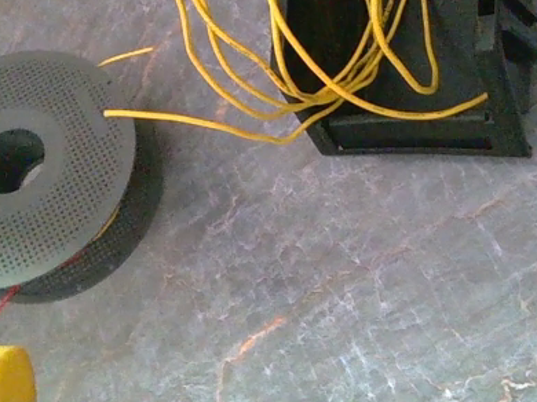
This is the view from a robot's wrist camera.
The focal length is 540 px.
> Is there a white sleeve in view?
No
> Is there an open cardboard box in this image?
No
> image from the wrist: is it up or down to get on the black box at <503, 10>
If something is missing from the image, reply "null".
Up, in its own frame.
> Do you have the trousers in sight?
No
